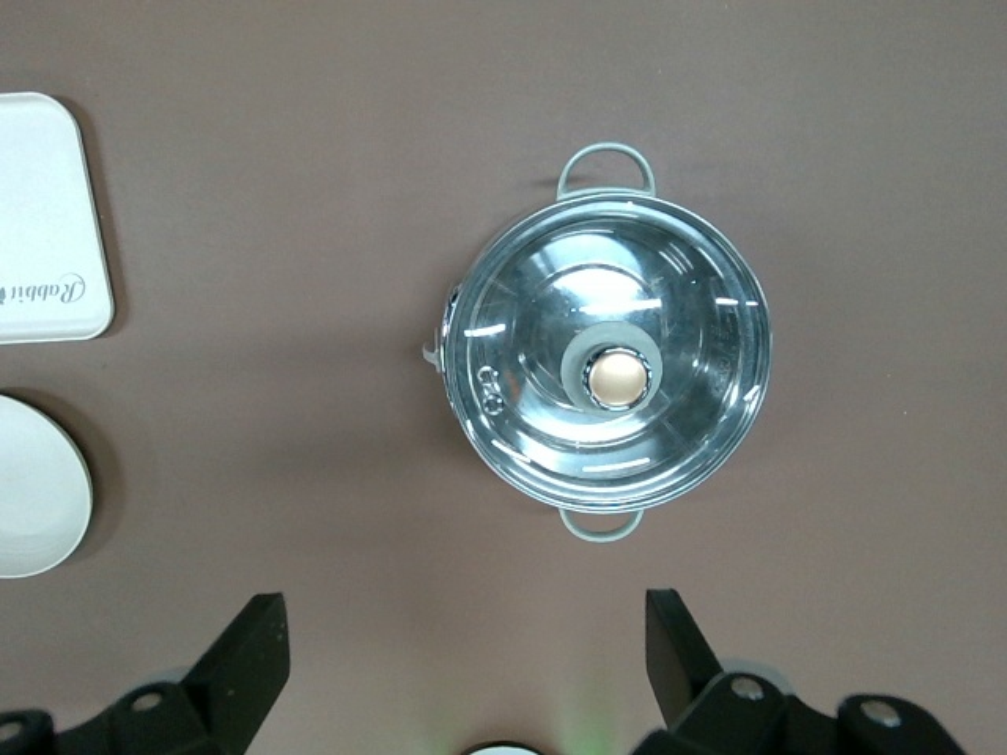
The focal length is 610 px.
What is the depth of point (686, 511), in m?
0.611
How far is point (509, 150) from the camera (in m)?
0.542
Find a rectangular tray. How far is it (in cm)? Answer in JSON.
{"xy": [47, 205], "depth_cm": 55.9}
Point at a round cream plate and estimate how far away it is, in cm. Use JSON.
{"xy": [35, 486], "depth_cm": 61.9}
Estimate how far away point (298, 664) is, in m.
0.662
